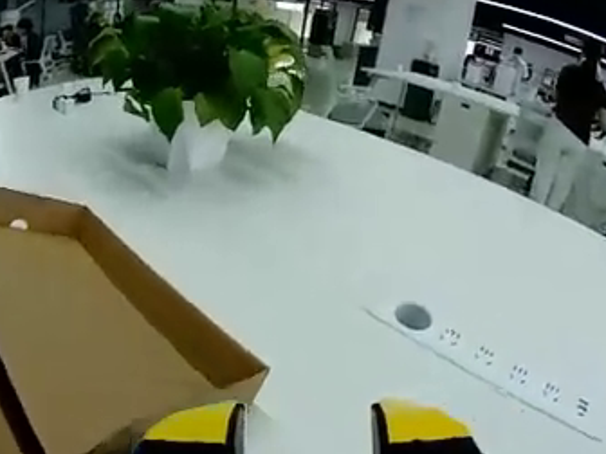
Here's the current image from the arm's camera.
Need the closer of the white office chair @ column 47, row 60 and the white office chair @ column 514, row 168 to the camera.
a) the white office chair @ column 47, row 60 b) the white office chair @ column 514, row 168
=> b)
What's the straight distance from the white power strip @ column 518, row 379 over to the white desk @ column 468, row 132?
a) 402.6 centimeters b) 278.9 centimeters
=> b)
